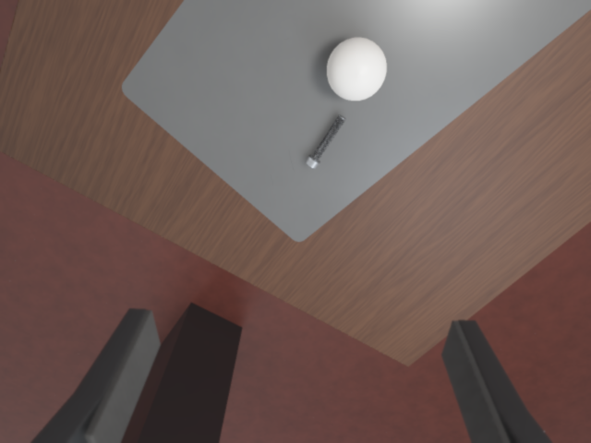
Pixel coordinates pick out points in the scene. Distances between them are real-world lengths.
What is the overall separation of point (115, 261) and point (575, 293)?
1654 millimetres

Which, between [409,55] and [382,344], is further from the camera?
[382,344]

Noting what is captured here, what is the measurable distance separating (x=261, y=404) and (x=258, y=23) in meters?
1.752

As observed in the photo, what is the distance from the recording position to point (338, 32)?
38.7 cm

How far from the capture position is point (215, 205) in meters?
0.491

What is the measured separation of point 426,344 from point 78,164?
0.543 metres

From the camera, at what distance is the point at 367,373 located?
166.3cm

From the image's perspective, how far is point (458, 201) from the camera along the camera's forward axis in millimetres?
477

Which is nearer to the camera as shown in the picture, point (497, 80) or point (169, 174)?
point (497, 80)

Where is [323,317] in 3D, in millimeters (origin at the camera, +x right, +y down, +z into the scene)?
(42, 143, 581)

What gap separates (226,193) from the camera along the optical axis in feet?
1.581

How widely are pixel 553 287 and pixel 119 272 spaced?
156.2 cm

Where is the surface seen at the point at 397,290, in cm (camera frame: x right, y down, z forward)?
(14.3, 9.6, 55.0)

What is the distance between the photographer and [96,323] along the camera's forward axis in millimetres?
1568

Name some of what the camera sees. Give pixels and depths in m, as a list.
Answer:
- ball (356, 68): 0.351 m
- bolt (325, 142): 0.432 m

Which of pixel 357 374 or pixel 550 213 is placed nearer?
pixel 550 213

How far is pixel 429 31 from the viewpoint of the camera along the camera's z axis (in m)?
0.384

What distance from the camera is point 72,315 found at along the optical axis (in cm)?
154.9
